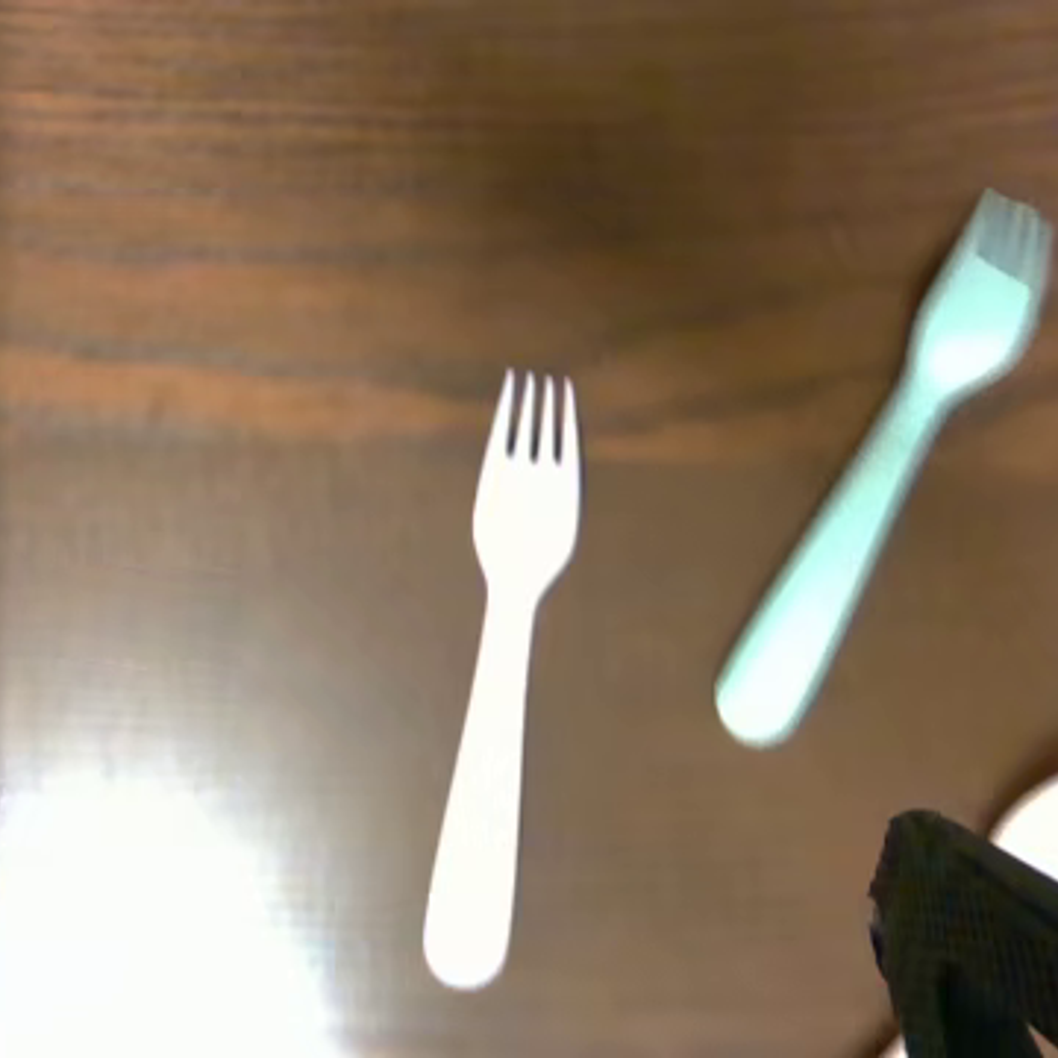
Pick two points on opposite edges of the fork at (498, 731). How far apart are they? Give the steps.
Actual size: about 15.9 cm
Opposite edges: (467, 989), (540, 400)
Size in the image = sqrt((540 - 467)^2 + (989 - 400)^2) = 594 px
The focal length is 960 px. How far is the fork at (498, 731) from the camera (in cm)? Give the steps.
Depth = focal length * actual size / size in the image = 960 * 15.9 / 594 = 25.7 cm
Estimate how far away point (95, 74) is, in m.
0.246
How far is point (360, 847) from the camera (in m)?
0.253
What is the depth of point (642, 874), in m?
0.257
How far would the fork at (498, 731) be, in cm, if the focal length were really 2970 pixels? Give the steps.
Depth = focal length * actual size / size in the image = 2970 * 15.9 / 594 = 79.5 cm
